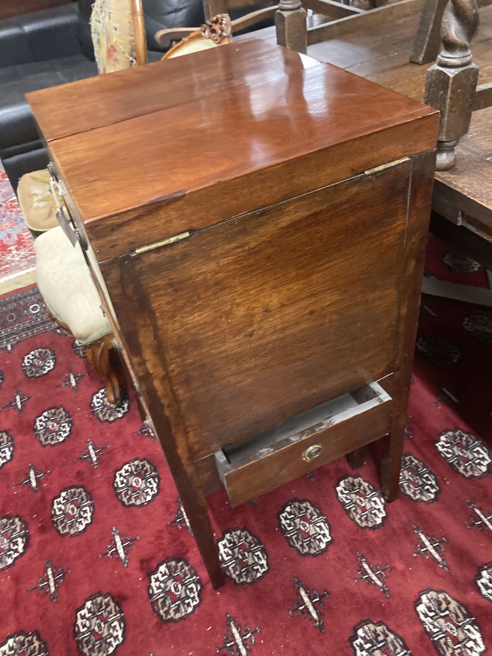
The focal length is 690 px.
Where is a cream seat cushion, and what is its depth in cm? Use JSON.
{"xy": [69, 286], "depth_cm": 170.3}
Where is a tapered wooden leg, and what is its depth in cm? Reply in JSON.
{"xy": [407, 318], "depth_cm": 115.2}
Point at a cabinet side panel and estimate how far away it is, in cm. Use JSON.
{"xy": [277, 306], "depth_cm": 101.8}
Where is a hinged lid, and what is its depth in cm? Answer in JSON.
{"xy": [218, 138], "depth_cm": 97.7}
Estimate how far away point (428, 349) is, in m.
1.888
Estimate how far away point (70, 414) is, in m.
1.889
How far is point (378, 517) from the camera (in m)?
1.516
